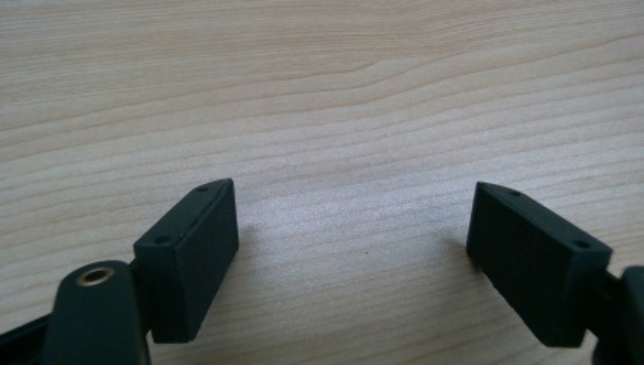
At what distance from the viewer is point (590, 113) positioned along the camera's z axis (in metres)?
0.138

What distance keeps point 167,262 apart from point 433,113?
0.377ft

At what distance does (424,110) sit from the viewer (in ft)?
0.451

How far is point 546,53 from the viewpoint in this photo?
0.502ft

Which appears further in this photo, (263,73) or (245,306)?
(263,73)

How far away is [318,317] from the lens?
10.2 centimetres

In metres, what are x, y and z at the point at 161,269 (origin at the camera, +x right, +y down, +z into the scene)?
(-0.031, 0.017, 0.064)

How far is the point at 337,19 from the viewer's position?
16.1 cm

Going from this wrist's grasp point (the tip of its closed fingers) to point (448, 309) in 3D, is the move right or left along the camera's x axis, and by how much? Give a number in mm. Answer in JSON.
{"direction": "right", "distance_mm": 30}

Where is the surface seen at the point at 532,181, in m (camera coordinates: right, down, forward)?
(0.079, 0.000, 0.123)

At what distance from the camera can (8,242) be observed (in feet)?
0.363

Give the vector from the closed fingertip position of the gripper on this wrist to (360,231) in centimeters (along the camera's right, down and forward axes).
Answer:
(0.4, 1.0, 0.1)

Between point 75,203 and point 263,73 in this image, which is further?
point 263,73

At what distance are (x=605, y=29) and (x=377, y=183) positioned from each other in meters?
0.145

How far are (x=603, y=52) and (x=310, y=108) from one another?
141mm

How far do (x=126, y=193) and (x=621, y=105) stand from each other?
0.204 m

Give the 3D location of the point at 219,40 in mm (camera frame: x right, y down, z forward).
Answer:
(-48, -67, 154)

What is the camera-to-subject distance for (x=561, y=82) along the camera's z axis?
0.477 feet

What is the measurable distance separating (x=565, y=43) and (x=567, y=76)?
0.87 inches

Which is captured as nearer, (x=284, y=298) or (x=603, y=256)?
(x=603, y=256)

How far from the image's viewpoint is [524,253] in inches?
2.82

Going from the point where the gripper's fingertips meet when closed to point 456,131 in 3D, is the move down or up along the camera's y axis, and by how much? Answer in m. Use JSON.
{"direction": "up", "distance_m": 0.028}

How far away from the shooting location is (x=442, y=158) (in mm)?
127

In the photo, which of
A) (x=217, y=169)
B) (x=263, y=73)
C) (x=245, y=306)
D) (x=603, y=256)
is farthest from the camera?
(x=263, y=73)

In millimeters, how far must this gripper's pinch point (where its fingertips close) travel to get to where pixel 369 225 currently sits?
10

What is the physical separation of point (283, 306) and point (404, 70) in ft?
0.363

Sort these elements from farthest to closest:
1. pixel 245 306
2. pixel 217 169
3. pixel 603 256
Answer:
pixel 217 169
pixel 245 306
pixel 603 256
